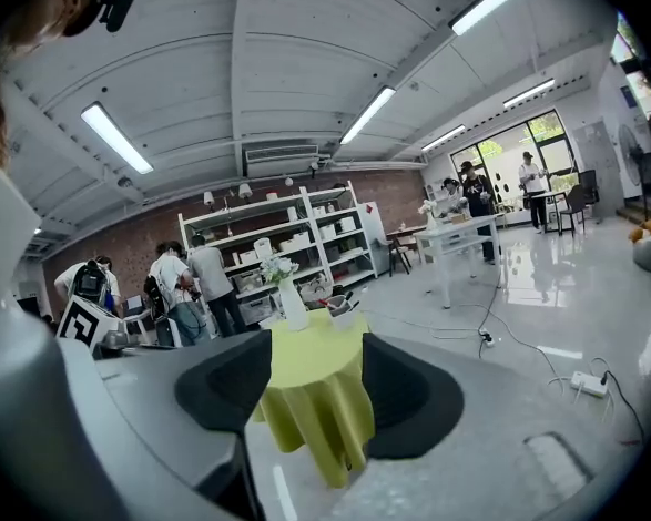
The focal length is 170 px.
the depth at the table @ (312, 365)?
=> 0.442 m.
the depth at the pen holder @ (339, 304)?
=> 0.693 m.
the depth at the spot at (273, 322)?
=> 2.182 m.
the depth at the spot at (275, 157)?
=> 2.347 m.
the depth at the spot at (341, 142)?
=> 2.325 m.
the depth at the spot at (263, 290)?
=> 2.387 m.
